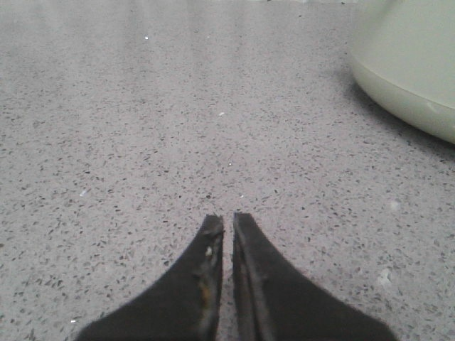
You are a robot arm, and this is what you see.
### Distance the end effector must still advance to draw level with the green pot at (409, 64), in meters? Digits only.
0.127

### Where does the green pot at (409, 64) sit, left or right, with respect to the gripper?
right

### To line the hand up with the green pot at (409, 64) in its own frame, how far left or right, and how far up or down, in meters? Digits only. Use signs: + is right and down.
(0.115, -0.048)

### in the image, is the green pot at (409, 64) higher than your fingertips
yes

